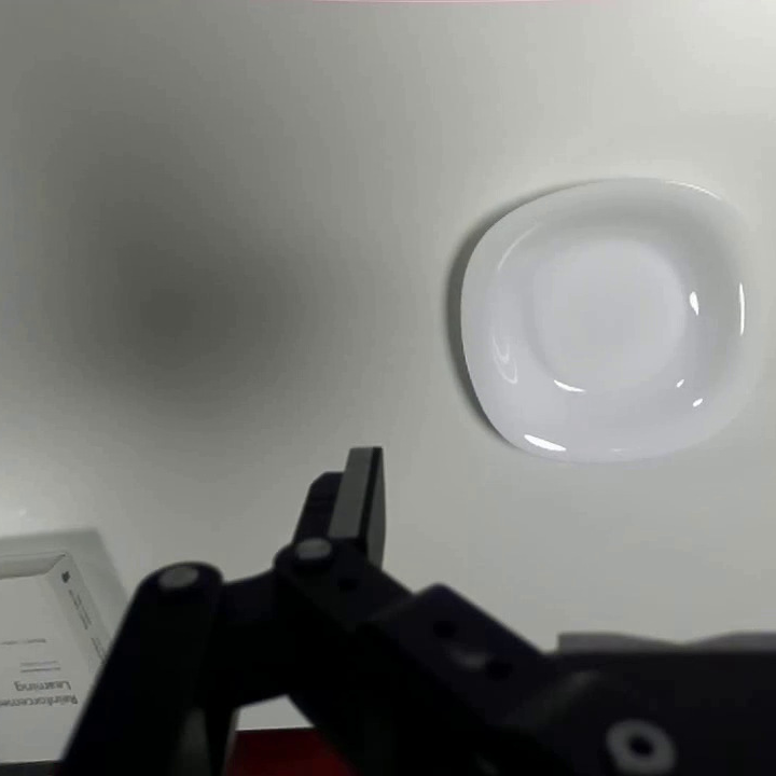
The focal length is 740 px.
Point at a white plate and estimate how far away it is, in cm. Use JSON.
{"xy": [611, 318], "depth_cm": 56.1}
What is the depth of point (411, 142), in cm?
52.7
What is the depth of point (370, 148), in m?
0.532
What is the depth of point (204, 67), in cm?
52.1
